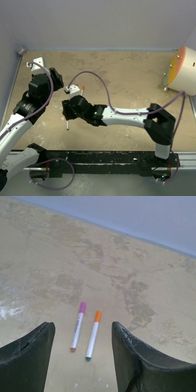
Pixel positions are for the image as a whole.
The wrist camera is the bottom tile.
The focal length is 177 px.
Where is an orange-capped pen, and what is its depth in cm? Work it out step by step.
Pixel: (93, 335)
Edge pixels: (87, 360), (99, 310)
Apparent size = √((99 − 87)² + (360 − 310)²) = 51 px
Physical size ≈ 12.3 cm
Distance from the camera = focal length × physical size ÷ apparent size = 177 × 12.3 ÷ 51 = 42.7 cm
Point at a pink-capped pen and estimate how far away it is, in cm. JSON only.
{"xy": [77, 326], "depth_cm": 41.8}
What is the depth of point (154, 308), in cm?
51.9
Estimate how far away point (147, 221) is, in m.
0.585
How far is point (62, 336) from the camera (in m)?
0.403
